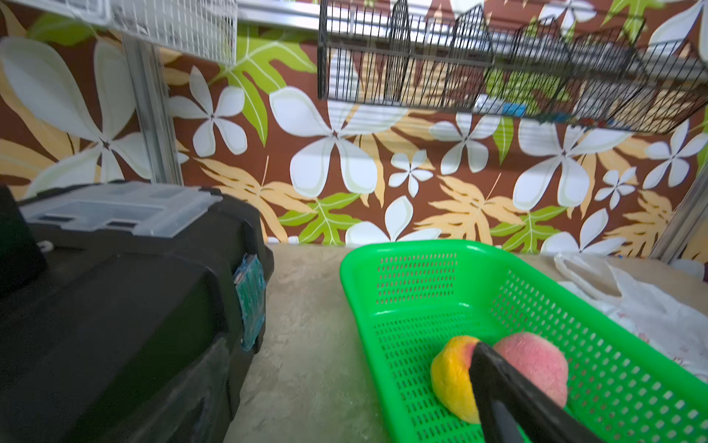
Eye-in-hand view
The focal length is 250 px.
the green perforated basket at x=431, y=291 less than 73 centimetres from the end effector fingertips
yes
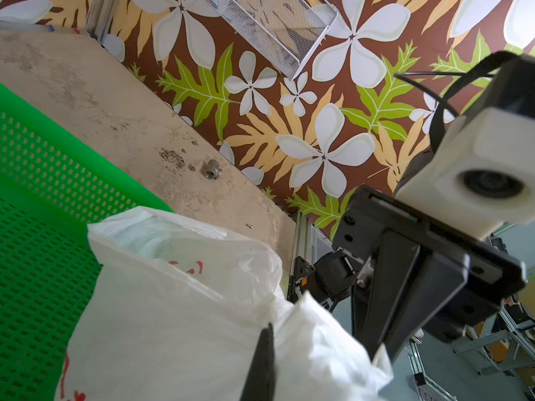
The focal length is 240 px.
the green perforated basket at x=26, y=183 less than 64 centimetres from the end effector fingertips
yes
